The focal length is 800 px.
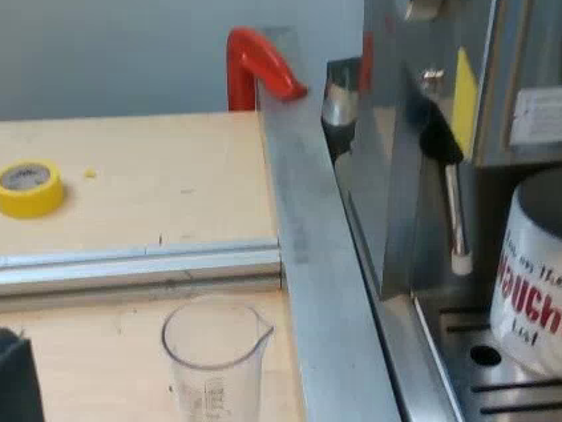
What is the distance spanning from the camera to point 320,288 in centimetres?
53.0

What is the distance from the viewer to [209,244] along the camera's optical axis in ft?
1.981

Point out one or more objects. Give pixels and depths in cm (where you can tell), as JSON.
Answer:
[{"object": "steam wand", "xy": [456, 213], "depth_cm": 47.3}, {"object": "thin metal rail", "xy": [104, 265], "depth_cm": 59.3}, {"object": "empty measuring glass", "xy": [213, 394]}, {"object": "wooden tabletop", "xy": [104, 340], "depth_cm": 56.5}, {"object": "thick metal beam", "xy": [316, 298], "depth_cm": 52.1}, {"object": "red clamp", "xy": [258, 67], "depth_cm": 75.9}]

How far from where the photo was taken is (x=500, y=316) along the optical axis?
46.9 centimetres

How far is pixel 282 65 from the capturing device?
2.417 feet

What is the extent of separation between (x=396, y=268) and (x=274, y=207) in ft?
0.465

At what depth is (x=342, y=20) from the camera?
91.4 centimetres

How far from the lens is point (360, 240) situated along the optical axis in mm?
565

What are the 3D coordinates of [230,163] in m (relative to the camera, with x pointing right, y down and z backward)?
(-0.046, -0.044, -0.737)

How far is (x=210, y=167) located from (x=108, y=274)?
0.182 meters

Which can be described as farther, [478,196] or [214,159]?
[214,159]

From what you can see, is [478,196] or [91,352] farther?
[91,352]

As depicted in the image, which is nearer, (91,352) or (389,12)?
(389,12)

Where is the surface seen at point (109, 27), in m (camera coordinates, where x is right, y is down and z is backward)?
(-0.191, -0.205, -0.900)

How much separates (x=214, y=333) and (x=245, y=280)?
148 millimetres

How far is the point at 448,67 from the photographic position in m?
0.354

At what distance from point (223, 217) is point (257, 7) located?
0.328 metres

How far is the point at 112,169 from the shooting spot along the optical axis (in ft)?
2.400
